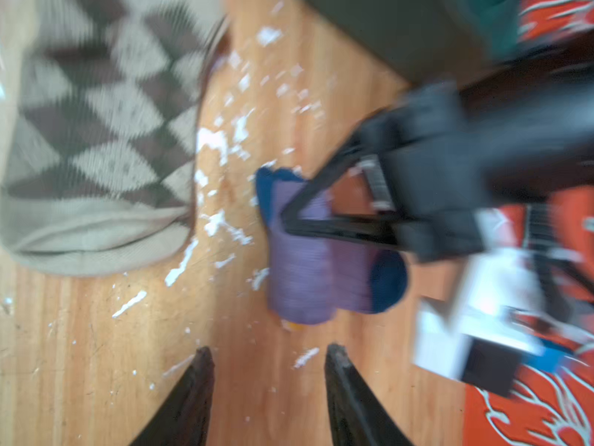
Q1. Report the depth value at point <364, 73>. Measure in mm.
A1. 274 millimeters

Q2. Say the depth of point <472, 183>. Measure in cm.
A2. 10.6 centimeters

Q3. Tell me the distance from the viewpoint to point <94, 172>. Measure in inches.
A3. 4.5 inches

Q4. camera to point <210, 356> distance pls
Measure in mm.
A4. 87 millimeters

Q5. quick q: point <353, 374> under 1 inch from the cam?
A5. nope

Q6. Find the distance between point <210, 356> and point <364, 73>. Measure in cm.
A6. 28.9 centimeters

